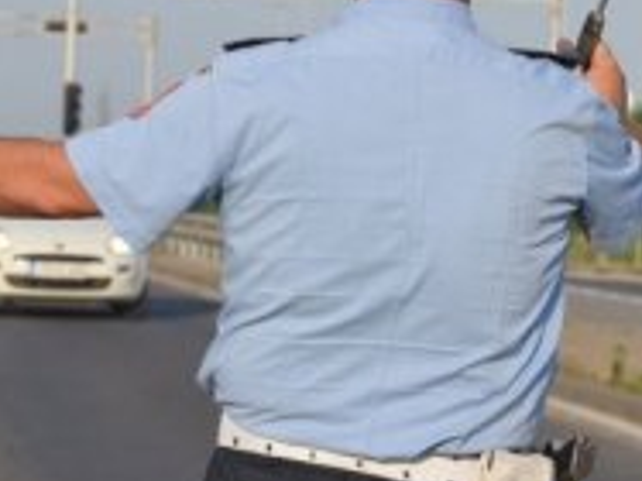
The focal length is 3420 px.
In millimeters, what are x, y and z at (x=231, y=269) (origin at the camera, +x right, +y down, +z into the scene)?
(-112, 37, 4287)

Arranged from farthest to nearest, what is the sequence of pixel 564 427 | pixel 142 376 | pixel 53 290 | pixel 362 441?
pixel 53 290 > pixel 142 376 > pixel 564 427 > pixel 362 441

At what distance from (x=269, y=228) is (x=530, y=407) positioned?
40 cm

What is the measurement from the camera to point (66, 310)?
39.2m

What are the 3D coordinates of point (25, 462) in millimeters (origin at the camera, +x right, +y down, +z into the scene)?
(-1568, 1176, 18176)

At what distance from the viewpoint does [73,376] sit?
26.5 metres

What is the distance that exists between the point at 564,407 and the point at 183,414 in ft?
9.44

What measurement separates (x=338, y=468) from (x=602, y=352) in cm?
2408

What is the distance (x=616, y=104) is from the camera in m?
4.57

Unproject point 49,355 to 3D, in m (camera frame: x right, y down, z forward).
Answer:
(-2.34, 0.99, 29.54)

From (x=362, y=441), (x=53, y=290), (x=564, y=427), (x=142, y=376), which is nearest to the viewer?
(x=362, y=441)

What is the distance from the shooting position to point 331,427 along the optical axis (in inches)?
163

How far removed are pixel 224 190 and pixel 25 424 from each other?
16.9m

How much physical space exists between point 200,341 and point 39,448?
13.6m

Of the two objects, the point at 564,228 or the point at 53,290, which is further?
the point at 53,290

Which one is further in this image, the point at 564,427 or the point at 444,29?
the point at 564,427

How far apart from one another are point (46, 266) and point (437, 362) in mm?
32015

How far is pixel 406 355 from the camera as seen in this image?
4167mm

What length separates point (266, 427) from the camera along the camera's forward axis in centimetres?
417

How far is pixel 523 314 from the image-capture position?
166 inches

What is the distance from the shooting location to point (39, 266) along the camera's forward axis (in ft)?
118

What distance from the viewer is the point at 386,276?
4155 mm
